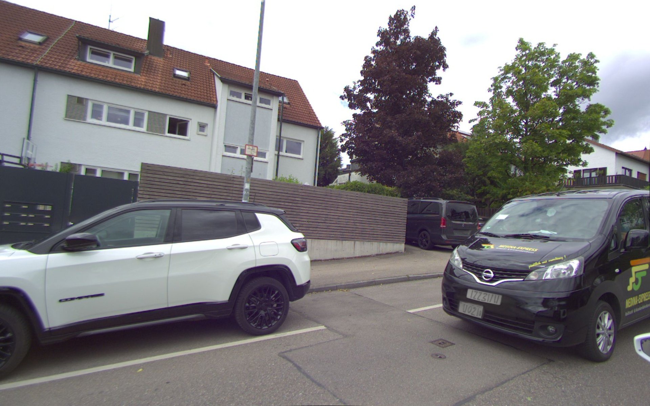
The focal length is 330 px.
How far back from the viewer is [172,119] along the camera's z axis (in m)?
18.4

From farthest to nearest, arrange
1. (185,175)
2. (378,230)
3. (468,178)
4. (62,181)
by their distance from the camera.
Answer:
(468,178) > (378,230) > (185,175) > (62,181)

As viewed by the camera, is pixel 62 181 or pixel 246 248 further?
pixel 62 181

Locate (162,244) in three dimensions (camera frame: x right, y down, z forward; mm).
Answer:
(-1814, 411, 3658)

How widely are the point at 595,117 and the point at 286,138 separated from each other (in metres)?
16.5

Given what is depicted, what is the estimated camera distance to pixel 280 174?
17.1 meters

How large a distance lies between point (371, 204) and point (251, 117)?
5686mm

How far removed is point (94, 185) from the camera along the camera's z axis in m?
7.31

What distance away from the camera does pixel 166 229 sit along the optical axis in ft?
12.2

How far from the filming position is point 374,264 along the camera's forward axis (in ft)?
29.6

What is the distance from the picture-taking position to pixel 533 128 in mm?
17069

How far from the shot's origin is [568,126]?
54.9 ft

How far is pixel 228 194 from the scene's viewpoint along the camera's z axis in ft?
28.7

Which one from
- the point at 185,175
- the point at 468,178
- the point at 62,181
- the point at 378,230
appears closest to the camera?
the point at 62,181

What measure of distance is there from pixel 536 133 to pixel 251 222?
17.3m

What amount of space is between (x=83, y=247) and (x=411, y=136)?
15678mm

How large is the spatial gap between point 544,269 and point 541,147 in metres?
14.7

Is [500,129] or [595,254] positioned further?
[500,129]

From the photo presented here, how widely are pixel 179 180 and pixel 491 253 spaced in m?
7.00

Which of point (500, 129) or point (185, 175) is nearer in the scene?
point (185, 175)

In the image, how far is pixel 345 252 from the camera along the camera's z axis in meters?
10.5

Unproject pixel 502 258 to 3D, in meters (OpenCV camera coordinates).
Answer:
(2.35, 0.68, 4.46)

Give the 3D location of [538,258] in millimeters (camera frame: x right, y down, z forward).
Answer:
(2665, 651, 4208)
